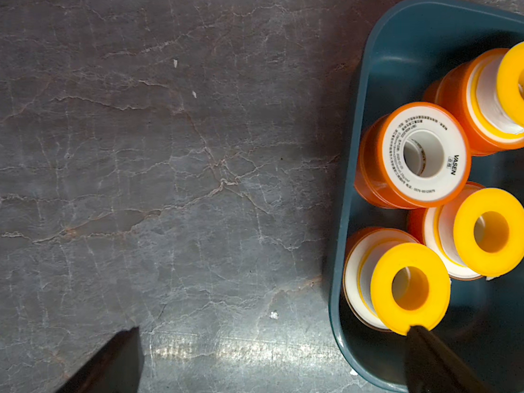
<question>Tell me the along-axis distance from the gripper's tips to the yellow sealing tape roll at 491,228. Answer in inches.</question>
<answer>roughly 5.0 inches</answer>
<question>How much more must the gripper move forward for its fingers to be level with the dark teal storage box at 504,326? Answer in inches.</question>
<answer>roughly 4.1 inches</answer>
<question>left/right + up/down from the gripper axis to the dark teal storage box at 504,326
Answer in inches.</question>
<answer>right 7.1 inches and down 5.0 inches</answer>
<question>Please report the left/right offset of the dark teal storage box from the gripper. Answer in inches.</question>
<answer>right 7.1 inches</answer>
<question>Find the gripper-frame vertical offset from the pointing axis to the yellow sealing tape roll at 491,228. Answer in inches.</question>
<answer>down 2.2 inches</answer>
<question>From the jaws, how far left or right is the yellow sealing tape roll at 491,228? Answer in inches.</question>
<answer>right 6.4 inches</answer>
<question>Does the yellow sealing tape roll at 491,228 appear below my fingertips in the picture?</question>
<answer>no</answer>
